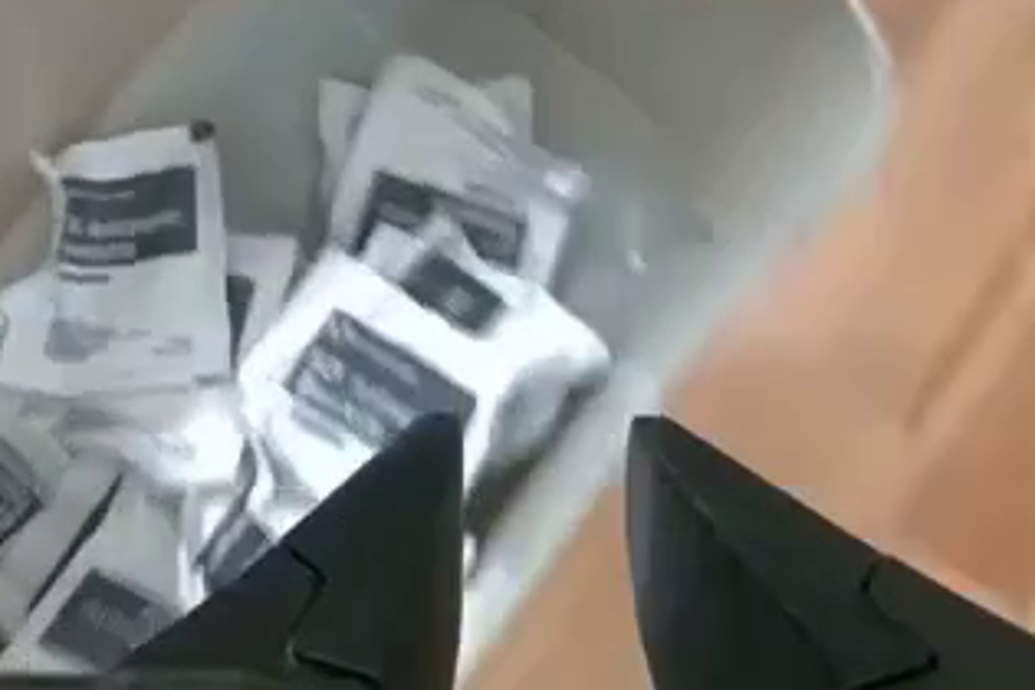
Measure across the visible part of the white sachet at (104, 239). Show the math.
Physical span: about 5.4 cm
Endpoints: (98, 143), (114, 388)
Span in pixels = sqrt((114 - 98)^2 + (388 - 143)^2) = 246 px
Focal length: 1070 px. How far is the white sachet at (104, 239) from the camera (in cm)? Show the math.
Depth = focal length * physical span / span in pixels = 1070 * 5.4 / 246 = 23.5 cm
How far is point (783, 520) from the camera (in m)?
0.081
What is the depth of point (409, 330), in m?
0.212
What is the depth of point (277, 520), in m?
0.205
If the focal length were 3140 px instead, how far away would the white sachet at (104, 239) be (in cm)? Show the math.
Depth = focal length * physical span / span in pixels = 3140 * 5.4 / 246 = 68.9 cm
